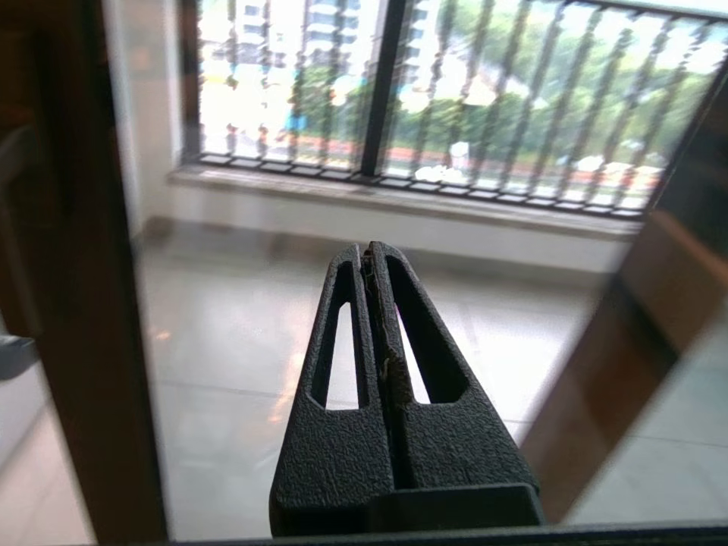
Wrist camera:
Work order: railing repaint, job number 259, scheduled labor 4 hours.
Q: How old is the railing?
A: Can't tell from a photo.
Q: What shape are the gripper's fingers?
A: They taper toward the tip and have long openings through them.
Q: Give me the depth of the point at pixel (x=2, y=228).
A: approximately 10.9 in
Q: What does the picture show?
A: A black gripper points toward a bright, blurry balcony with a tiled floor and a dark railing, with trees and buildings outside.
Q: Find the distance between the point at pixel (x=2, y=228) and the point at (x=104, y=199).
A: approximately 2.4 in
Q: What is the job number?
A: The job number is 259.
